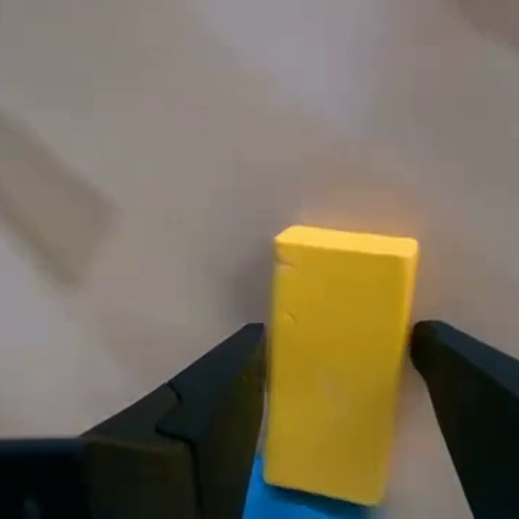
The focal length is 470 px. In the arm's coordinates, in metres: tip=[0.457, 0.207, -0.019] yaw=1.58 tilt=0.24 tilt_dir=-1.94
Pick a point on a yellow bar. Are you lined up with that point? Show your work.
Yellow bar: at (345, 271)
Where the gripper would land: (355, 340)
Error right in the picture ~ -0.002 m
Error up in the picture ~ 0.018 m
Picture right, in the arm's axes = (cos(yaw), sin(yaw)) = (cos(1.58), sin(1.58)) = (-0.009, 1.000)
Picture up, in the arm's axes = (-sin(yaw), cos(yaw)) = (-1.000, -0.009)
Move = error right * picture right + error up * picture up = -0.002 * (-0.009, 1.000) + 0.018 * (-1.000, -0.009) = (-0.018, -0.002) m
Goal = tip + move = (0.457, 0.207) + (-0.018, -0.002) = (0.439, 0.205) m
Length of the move = sqrt((-0.018)**2 + (-0.002)**2) = 0.018 m
Lined up (within 0.02 m)? 0.018 < 0.02, so yes
